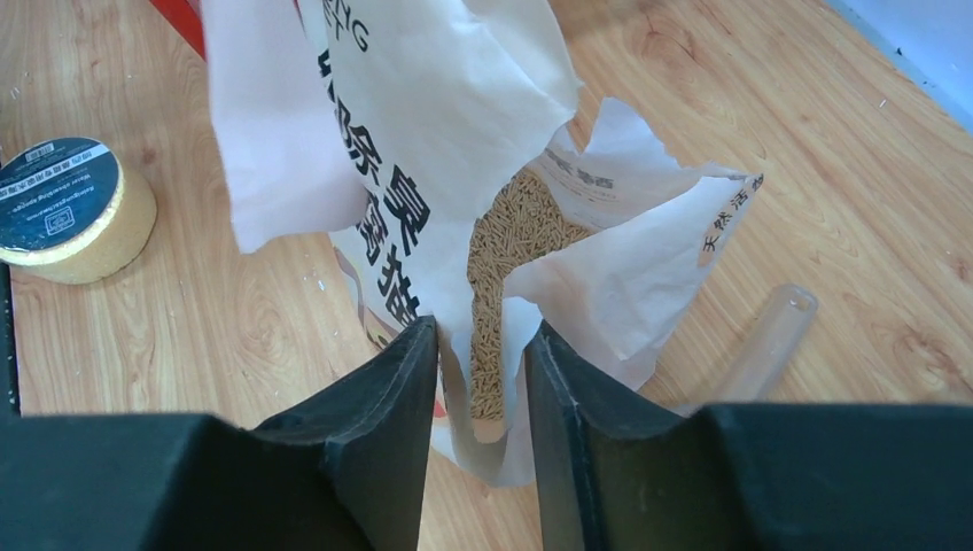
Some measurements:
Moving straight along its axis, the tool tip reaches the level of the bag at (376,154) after 0.029 m.
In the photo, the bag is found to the left of the gripper.
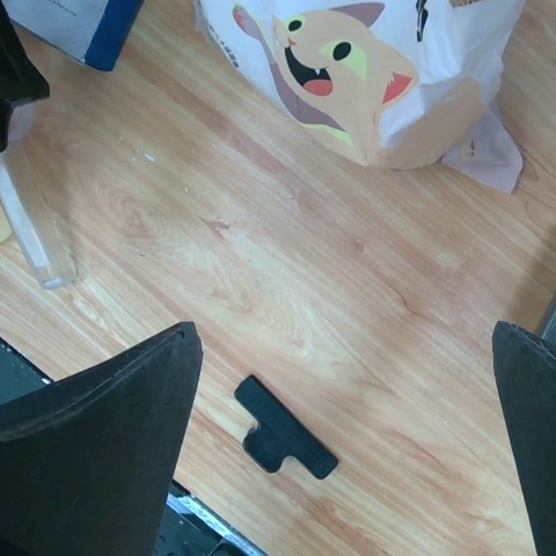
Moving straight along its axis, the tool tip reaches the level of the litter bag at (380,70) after 0.138 m.
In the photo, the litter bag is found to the right of the gripper.
